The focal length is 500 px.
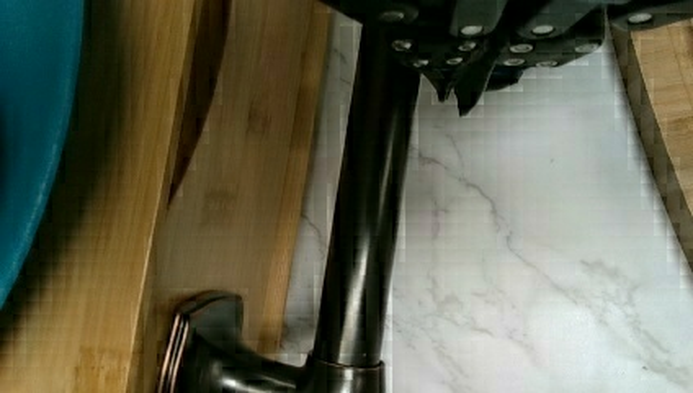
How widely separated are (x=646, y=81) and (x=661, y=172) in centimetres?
3.9

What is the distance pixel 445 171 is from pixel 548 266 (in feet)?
0.20

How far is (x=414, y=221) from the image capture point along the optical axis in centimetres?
23.5

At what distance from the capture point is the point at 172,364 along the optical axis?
138 millimetres

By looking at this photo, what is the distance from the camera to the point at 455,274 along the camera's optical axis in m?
0.23

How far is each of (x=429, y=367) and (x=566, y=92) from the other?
0.456 feet

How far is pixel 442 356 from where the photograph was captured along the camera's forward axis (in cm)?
22.6

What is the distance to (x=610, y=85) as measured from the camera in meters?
0.23

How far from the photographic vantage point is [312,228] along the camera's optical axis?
9.28 inches

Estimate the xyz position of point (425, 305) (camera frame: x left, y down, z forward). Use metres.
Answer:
(-0.033, 0.052, 0.230)

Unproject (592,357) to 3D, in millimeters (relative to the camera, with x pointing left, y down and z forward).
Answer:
(-102, 71, 216)

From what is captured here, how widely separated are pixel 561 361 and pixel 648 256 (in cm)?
5.8

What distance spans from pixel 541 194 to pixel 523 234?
0.02 meters

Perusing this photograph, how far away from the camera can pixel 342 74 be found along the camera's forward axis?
0.24 m

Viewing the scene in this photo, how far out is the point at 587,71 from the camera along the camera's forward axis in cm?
23.0

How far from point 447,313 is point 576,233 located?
67 millimetres

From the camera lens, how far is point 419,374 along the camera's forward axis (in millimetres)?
227

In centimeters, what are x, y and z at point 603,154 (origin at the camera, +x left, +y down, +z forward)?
(-11.1, -1.6, 22.4)
